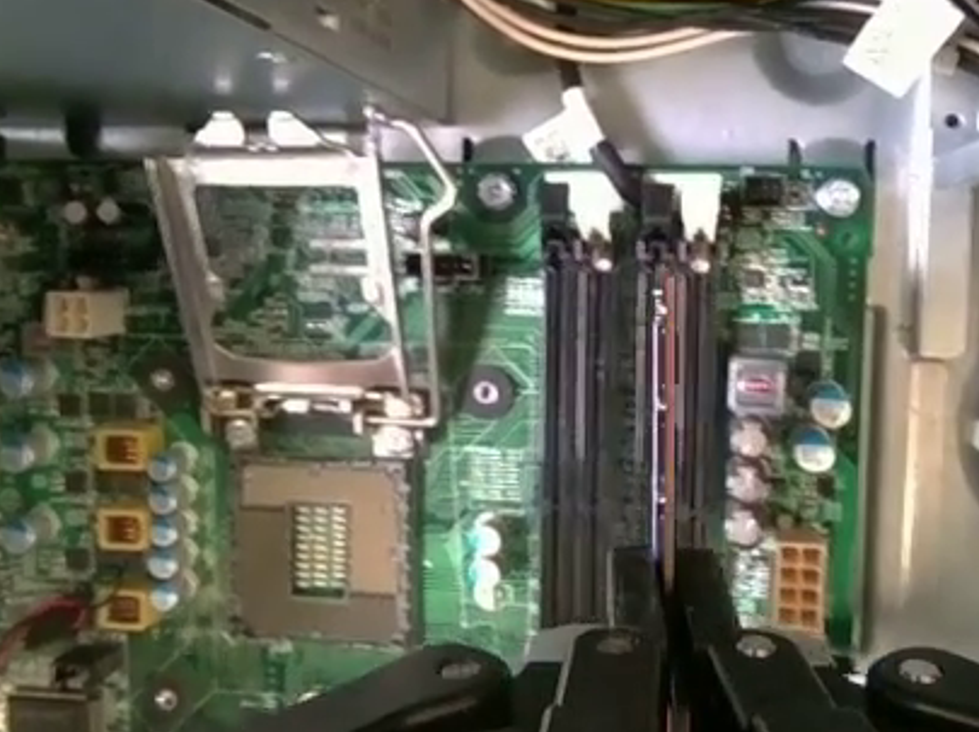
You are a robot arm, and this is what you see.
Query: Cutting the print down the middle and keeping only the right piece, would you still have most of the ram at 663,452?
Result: yes
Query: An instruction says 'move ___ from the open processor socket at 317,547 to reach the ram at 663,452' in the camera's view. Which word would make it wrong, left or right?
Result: left
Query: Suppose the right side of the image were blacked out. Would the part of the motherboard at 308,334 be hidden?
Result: no
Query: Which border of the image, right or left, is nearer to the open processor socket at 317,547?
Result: left
